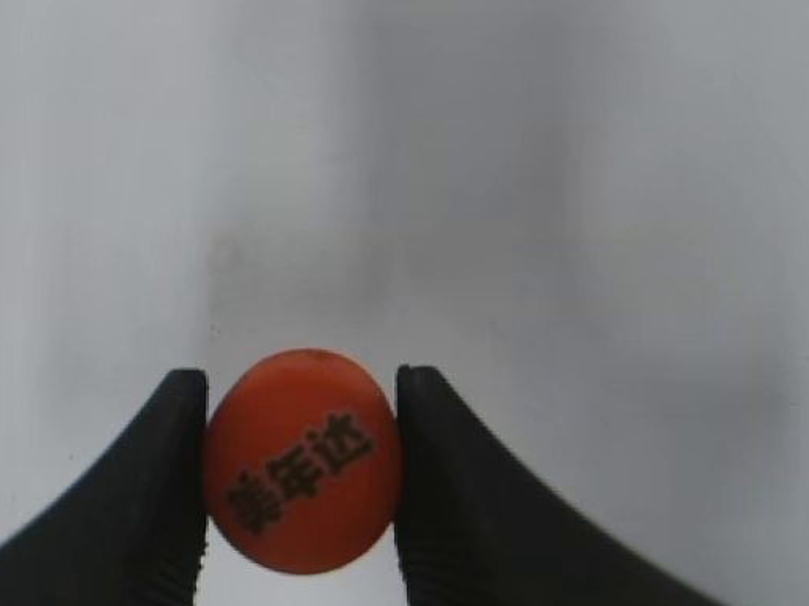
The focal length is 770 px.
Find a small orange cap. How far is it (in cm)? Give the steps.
Location: (304, 462)
Edges: (302, 350), (302, 575)
Apparent size = 575 - 350 = 225 px
Physical size ≈ 3.0 cm
Depth = focal length · physical size / apparent size = 770 · 3.0 / 225 = 10.3 cm
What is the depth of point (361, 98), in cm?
14.4
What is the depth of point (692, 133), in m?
0.14
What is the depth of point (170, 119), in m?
0.15
